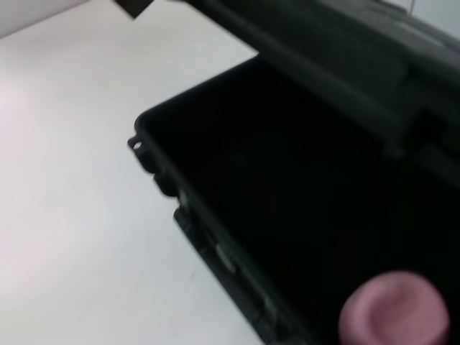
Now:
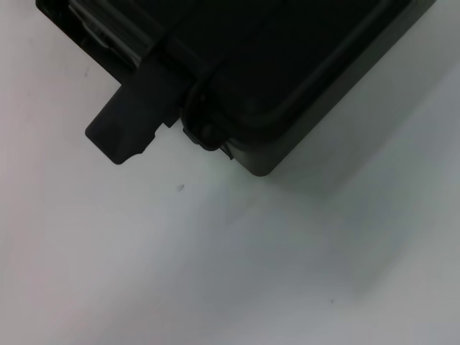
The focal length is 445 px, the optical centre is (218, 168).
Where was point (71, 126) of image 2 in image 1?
[168, 328]
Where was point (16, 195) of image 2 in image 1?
out of view
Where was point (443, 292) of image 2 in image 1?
out of view
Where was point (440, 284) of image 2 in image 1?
out of view
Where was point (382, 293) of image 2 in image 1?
out of view
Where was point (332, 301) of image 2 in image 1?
out of view
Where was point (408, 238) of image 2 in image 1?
out of view
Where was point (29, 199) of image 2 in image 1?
out of view
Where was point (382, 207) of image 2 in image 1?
out of view
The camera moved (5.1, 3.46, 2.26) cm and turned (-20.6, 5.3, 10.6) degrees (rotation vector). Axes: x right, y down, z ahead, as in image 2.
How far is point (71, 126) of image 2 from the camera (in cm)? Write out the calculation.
Same point in image 1: (168, 328)
Lens distortion: small
With the camera's turn undone = (168, 328) rotated by (20.6, -5.3, -10.6) degrees = (145, 173)
Shift in x = 145 − 71 = 74 px
Pixels from centre = 145 − 218 = -73 px
Depth = (focal length × move right − pixels from centre × move ahead) / shift = (445 × 5.1 − (-73) × 2.26) / 74 = (2269.5 − (-164.98)) / 74 = 2434.48 / 74 = 32.9 cm
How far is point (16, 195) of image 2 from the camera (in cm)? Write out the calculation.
Same point in image 1: out of view, so can't triangulate
Depth ≈ 32.9 cm
